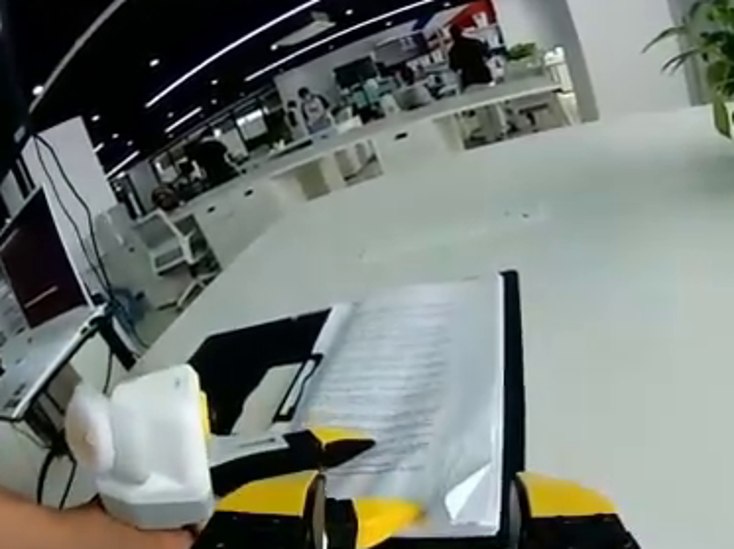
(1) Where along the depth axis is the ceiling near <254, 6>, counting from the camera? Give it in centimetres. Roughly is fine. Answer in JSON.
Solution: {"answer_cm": 409}
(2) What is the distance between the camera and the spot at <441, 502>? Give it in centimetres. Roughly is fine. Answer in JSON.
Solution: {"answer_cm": 22}
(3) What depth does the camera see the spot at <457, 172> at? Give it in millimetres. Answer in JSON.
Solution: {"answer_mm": 938}
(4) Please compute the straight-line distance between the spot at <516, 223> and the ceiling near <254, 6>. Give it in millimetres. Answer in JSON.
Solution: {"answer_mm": 4979}
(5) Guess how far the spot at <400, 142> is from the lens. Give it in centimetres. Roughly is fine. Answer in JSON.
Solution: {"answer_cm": 244}
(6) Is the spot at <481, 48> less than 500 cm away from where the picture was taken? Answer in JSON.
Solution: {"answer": true}
